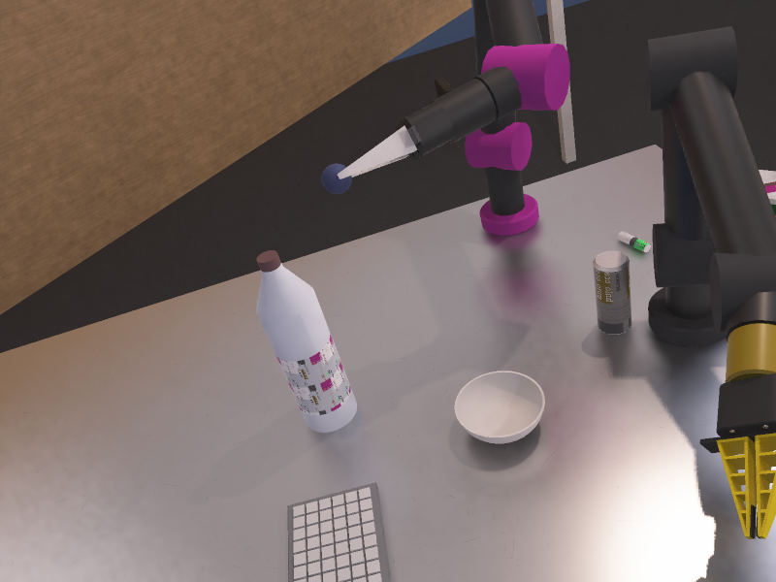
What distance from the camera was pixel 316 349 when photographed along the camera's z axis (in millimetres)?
981

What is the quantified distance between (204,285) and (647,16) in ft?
11.793

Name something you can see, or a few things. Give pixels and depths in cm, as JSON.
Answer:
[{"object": "battery", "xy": [633, 242], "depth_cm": 124.7}, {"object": "can", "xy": [612, 292], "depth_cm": 103.4}]

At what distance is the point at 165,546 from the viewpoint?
0.965 meters

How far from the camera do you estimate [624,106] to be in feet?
12.042

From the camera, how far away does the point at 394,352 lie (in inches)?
46.61

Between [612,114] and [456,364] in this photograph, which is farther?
[612,114]

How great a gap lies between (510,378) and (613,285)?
21.1 cm

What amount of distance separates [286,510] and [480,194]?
251.2cm

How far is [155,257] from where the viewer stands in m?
3.568

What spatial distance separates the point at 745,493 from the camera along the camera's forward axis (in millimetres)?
655

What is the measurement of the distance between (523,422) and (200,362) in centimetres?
64.2

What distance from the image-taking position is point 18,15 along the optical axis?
3.241 m

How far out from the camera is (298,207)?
3.640 metres

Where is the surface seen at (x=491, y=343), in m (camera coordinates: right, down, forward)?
(0.175, 0.089, 1.142)

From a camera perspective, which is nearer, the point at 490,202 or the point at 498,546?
the point at 498,546

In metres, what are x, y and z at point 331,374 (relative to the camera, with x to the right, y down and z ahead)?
(-0.085, 0.126, 1.016)

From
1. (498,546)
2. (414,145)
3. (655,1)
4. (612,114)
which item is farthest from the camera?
(655,1)
